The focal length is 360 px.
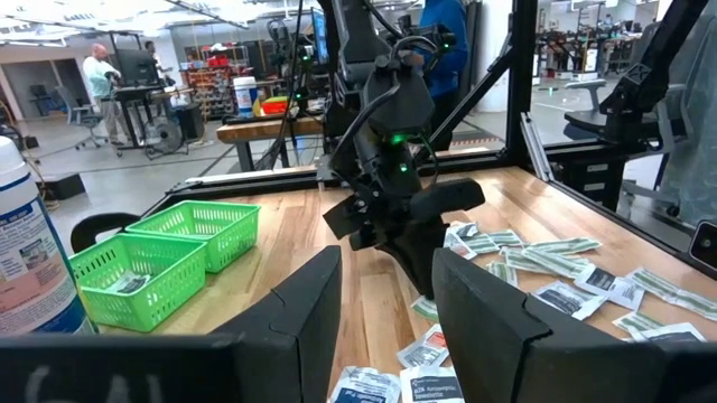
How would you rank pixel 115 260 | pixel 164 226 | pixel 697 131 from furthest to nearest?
pixel 697 131 → pixel 164 226 → pixel 115 260

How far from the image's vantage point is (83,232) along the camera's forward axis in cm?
58.1

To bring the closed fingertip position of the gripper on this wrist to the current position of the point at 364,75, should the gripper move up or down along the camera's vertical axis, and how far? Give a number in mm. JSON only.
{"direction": "up", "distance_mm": 161}

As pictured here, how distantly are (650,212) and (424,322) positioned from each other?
3134 millimetres

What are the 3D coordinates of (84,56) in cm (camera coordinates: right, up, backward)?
(-348.3, 188.0, -453.4)

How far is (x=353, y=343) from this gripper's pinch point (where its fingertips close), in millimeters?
254

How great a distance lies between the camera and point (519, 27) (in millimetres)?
686

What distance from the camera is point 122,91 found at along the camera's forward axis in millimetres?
4509

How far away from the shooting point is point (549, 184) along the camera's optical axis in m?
0.665

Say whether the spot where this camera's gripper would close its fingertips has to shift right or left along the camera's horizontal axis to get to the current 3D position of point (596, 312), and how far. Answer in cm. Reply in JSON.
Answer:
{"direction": "right", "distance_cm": 21.3}

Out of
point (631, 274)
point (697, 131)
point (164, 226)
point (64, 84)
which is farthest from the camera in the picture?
point (64, 84)

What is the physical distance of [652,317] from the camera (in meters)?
0.330

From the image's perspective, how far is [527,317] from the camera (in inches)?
2.57

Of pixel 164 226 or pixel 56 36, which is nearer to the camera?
pixel 164 226

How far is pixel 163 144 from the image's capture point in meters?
4.901

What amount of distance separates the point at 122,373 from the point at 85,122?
6.310 metres

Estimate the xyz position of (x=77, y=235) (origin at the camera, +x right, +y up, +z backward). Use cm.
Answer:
(-45.3, -4.8, -57.6)

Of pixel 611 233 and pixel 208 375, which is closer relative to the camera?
pixel 208 375

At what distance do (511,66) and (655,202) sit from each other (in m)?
2.770

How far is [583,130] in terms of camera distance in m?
2.565

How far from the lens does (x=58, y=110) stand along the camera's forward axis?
15.712ft

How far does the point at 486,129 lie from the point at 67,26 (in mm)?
5255

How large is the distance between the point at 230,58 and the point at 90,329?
480.1 cm

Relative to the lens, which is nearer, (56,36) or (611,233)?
(611,233)

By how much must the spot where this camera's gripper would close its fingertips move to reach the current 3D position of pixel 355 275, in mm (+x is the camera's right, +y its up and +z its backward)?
(-16, -67, -332)

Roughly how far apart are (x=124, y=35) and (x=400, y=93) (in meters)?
5.319

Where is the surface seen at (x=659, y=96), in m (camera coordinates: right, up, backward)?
(0.628, 0.228, -0.755)
